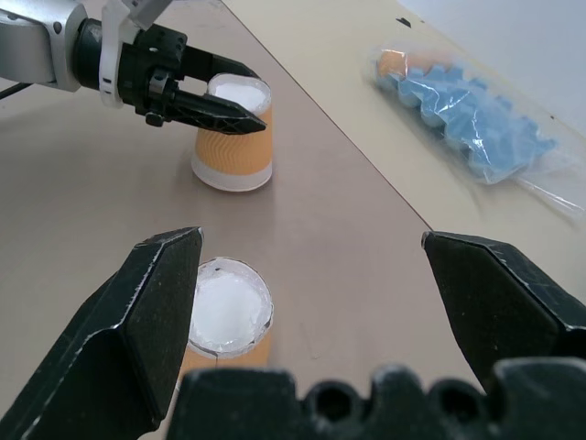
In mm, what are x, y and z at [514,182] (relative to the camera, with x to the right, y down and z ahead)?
(278, -42, 445)

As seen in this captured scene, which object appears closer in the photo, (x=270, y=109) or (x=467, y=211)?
(x=270, y=109)

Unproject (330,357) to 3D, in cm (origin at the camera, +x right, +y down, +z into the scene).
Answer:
(3.0, 10.0, 25.7)

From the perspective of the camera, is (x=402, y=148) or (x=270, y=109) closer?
(x=270, y=109)

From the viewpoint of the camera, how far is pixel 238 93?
291 millimetres

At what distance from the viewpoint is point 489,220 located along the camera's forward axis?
0.393 metres

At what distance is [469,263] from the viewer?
0.264ft

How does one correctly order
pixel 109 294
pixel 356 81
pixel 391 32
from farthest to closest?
pixel 391 32 → pixel 356 81 → pixel 109 294

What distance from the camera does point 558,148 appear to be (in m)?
0.464

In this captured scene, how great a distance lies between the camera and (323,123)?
1.449 feet

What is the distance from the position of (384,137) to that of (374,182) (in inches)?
3.47

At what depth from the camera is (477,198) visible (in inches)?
16.28

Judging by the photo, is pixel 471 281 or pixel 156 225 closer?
pixel 471 281

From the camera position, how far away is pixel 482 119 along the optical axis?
43.2cm

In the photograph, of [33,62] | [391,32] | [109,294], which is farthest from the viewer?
[391,32]

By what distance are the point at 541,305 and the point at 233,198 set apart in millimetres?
287

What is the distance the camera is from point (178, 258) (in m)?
0.081

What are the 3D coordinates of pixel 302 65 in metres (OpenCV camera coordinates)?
(0.020, -0.216, 0.519)

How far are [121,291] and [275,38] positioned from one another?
567 millimetres

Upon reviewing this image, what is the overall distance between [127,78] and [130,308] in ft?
0.779

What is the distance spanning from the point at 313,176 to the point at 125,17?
0.697ft

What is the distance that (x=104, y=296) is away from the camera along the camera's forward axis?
0.062 metres

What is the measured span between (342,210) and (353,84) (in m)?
0.245
